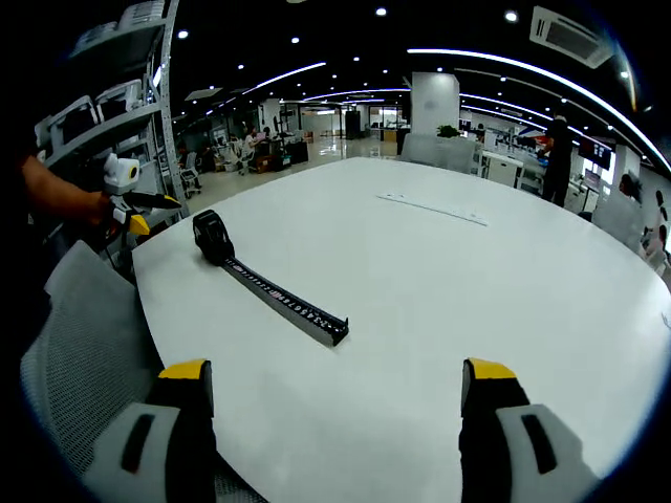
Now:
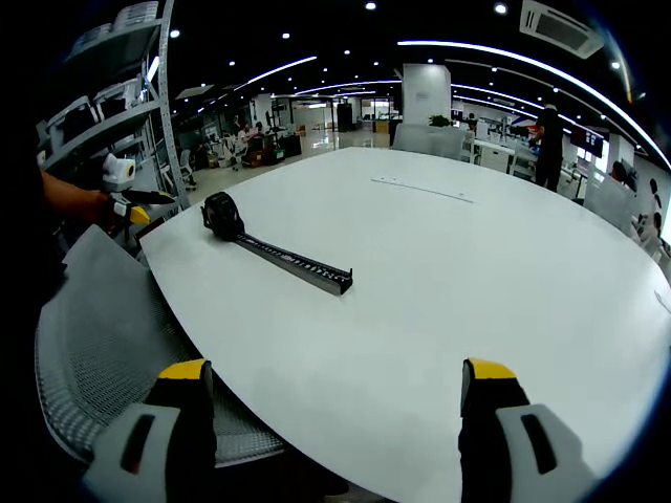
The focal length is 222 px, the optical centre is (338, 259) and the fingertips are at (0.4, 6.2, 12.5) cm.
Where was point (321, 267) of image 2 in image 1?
[313, 311]
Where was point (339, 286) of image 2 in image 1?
[332, 337]
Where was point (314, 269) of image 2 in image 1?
[304, 313]
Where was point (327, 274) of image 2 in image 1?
[319, 320]
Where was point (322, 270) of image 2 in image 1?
[314, 315]
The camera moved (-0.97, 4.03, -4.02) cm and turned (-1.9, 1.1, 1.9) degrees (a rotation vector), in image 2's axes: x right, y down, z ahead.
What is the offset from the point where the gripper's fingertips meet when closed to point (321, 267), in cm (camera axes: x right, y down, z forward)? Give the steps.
In image 1: (313, 311)
Lens distortion: small
Without the rotation = (313, 311) rotated by (1.9, -1.1, -1.9) degrees = (310, 304)
Disparity in y = 304 - 267 = 37 px
Pixels from centre = 304 - 259 = 45 px
Depth = (focal length * move down - pixels from centre * move ahead) / disparity = (222 * 4.03 - 45 * (-4.02)) / 37 = (894.66 - (-180.9)) / 37 = 1075.56 / 37 = 29.1 cm
Right of the camera = (x - centre x) * depth / focal length = (321 - 338) * 29.1 / 222 = -2.2 cm
Down from the camera = (y - centre y) * depth / focal length = (267 - 259) * 29.1 / 222 = 1.0 cm
From the fingertips = (right, down, depth) - fingertips = (-2.2, 1.0, 29.1) - (0.4, 6.2, 12.5) = (-2.6, -5.2, 16.6) cm
Is that point where the fingertips would close? no
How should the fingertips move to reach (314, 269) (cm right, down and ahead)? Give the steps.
In image 1: (304, 313)
Lens distortion: small
Without the rotation = (304, 313) rotated by (1.9, -1.1, -1.9) degrees = (302, 307)
Disparity in y = 307 - 269 = 38 px
Pixels from centre = 307 - 259 = 48 px
Depth = (focal length * move down - pixels from centre * move ahead) / disparity = (222 * 4.03 - 48 * (-4.02)) / 38 = (894.66 - (-192.96)) / 38 = 1087.62 / 38 = 28.6 cm
Right of the camera = (x - centre x) * depth / focal length = (314 - 338) * 28.6 / 222 = -3.1 cm
Down from the camera = (y - centre y) * depth / focal length = (269 - 259) * 28.6 / 222 = 1.3 cm
From the fingertips = (right, down, depth) - fingertips = (-3.1, 1.3, 28.6) - (0.4, 6.2, 12.5) = (-3.5, -4.9, 16.1) cm
Is that point where the fingertips would close? no
